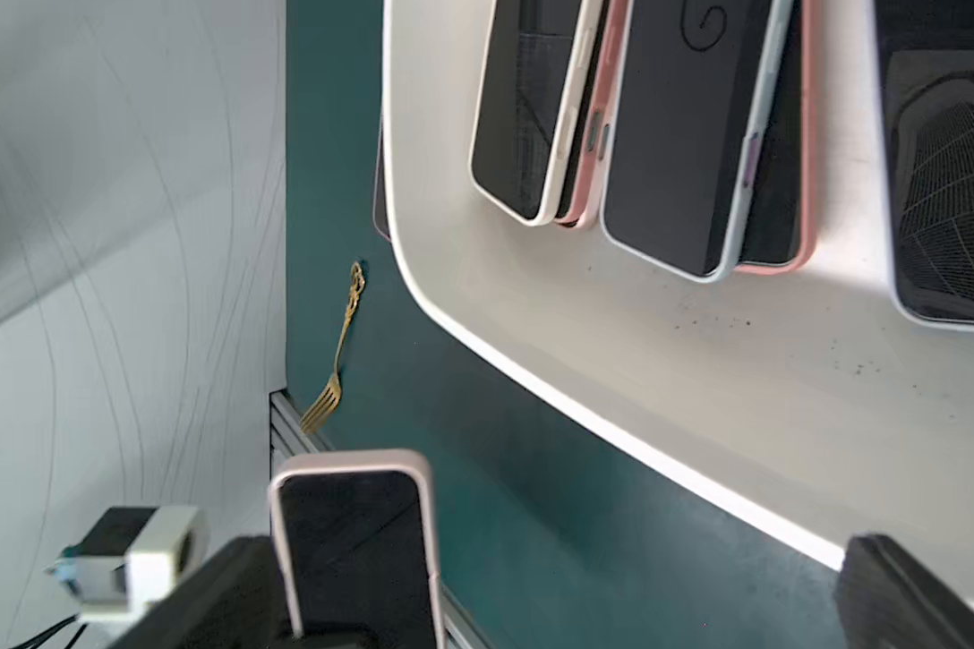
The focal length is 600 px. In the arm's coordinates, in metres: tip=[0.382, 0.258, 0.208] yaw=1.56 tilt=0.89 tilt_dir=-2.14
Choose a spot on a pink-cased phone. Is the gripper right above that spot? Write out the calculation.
Pink-cased phone: at (584, 206)
Spot straight below the gripper: (914, 366)
Gap right in the picture: about -0.152 m
Gap up in the picture: about 0.056 m
Picture right, in the arm's axes = (cos(yaw), sin(yaw)) = (cos(1.56), sin(1.56)) = (0.011, 1.000)
Picture up, in the arm's axes = (-sin(yaw), cos(yaw)) = (-1.000, 0.011)
Move = gap right * picture right + gap up * picture up = -0.152 * (0.011, 1.000) + 0.056 * (-1.000, 0.011) = (-0.058, -0.151) m
Target = tip + move = (0.382, 0.258) + (-0.058, -0.151) = (0.324, 0.107) m
Length of the move = sqrt((-0.058)^2 + (-0.151)^2) = 0.162 m
Lined up (within 0.02 m)? 0.162 >= 0.02, so no
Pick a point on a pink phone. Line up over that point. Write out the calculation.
Pink phone: at (351, 500)
Spot straight below the gripper: (914, 366)
Gap right in the picture: about -0.207 m
Gap up in the picture: about -0.079 m
Picture right, in the arm's axes = (cos(yaw), sin(yaw)) = (cos(1.56), sin(1.56)) = (0.011, 1.000)
Picture up, in the arm's axes = (-sin(yaw), cos(yaw)) = (-1.000, 0.011)
Move = gap right * picture right + gap up * picture up = -0.207 * (0.011, 1.000) + (-0.079) * (-1.000, 0.011) = (0.077, -0.208) m
Target = tip + move = (0.382, 0.258) + (0.077, -0.208) = (0.459, 0.050) m
Length of the move = sqrt(0.077^2 + (-0.208)^2) = 0.222 m
Lined up to begin with (within 0.02 m)? 0.222 >= 0.02, so no
